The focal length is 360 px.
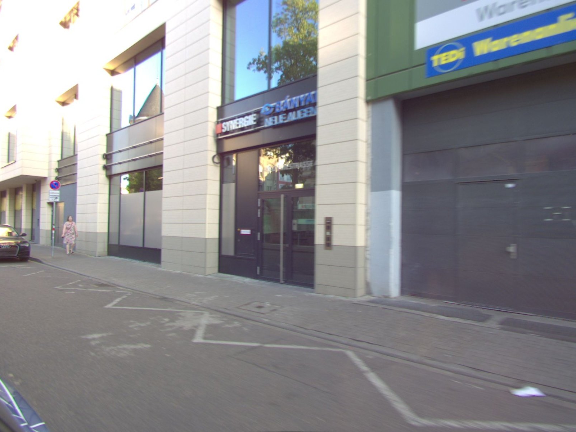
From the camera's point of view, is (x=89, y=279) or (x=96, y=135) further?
(x=96, y=135)

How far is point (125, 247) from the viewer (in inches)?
589

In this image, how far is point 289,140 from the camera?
906 centimetres

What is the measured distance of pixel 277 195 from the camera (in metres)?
9.33

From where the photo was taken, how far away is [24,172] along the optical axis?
20.2 m

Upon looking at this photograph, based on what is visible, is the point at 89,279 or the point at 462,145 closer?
the point at 462,145

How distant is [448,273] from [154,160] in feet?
35.2

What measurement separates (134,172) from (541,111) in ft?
44.7

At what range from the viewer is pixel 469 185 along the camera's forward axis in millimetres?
6528

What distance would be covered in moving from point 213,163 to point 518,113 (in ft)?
25.4

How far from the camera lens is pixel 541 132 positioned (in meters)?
5.82

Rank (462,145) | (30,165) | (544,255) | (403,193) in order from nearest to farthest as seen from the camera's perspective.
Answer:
(544,255), (462,145), (403,193), (30,165)

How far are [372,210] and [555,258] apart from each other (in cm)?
315

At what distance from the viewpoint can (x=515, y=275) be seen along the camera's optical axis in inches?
237

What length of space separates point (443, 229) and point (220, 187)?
661 cm

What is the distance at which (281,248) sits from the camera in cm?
896

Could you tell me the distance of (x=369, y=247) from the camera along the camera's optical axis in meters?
7.39

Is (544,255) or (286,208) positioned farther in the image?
(286,208)

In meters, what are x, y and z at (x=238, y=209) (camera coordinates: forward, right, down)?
(10.28, -1.41, -0.17)

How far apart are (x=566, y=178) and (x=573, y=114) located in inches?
37.7

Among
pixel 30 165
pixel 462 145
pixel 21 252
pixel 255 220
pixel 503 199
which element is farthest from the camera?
pixel 30 165

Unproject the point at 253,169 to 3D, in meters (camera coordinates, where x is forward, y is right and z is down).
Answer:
(9.97, -0.96, -1.26)

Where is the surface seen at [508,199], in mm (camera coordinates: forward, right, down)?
(6084, 3777, -269)
